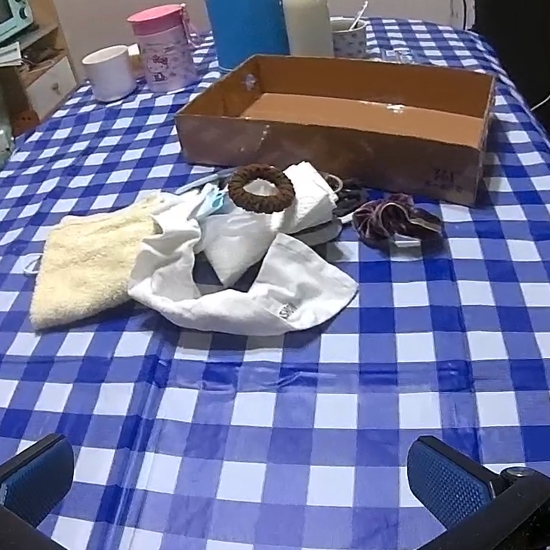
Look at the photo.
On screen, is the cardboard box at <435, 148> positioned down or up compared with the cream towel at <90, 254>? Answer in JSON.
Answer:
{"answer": "up"}
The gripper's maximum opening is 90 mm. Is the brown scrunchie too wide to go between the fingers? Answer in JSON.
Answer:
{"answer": false}
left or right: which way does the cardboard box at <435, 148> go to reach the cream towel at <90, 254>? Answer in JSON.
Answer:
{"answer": "left"}
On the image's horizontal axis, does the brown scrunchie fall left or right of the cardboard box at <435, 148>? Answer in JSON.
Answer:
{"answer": "left"}
